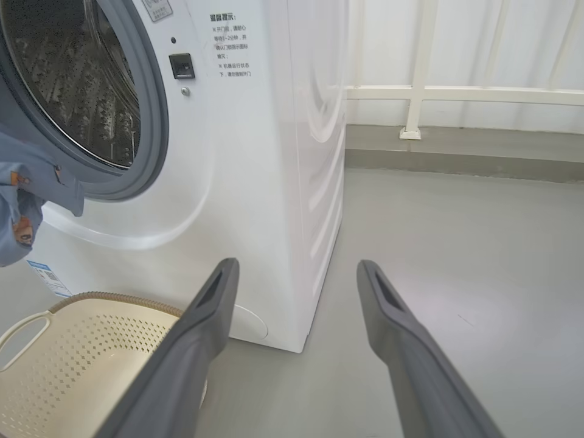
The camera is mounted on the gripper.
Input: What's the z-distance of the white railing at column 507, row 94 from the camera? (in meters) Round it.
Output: ~0.87 m
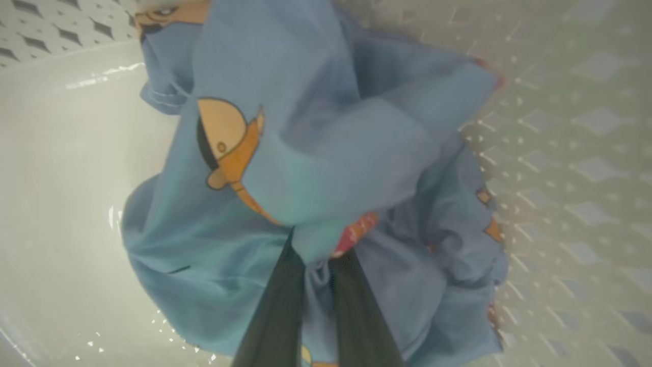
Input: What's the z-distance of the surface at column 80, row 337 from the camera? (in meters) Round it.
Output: ~0.12 m
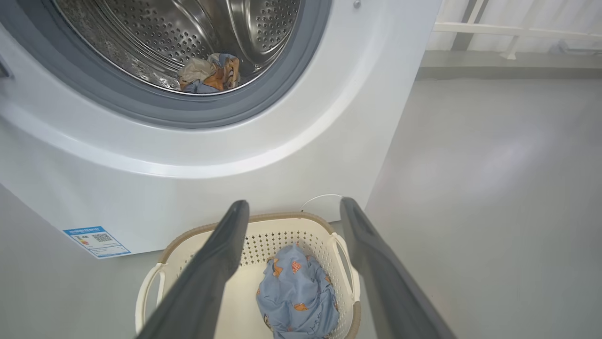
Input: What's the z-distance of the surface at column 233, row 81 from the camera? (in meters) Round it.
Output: ~0.48 m
